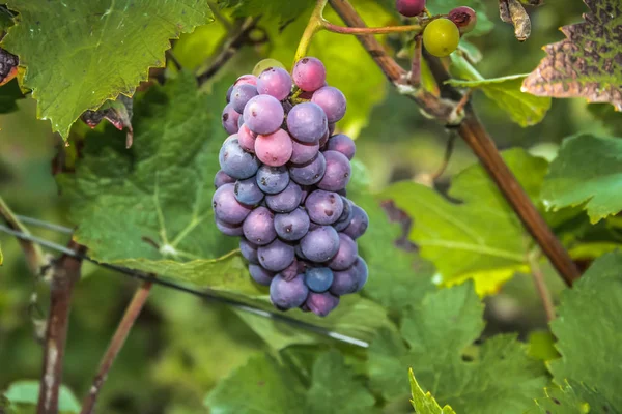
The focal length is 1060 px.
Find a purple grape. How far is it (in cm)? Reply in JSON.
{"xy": [307, 122], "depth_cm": 34.8}
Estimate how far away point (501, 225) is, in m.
0.547
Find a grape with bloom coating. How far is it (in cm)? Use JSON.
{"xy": [441, 37], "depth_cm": 37.6}
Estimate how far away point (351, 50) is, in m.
0.539
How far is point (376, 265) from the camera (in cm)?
52.0
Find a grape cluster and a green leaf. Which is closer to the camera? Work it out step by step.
Grape cluster: at (291, 187), depth ≈ 36.9 cm
Green leaf: at (159, 189), depth ≈ 48.0 cm
Depths: 36.9 < 48.0
Closer: grape cluster
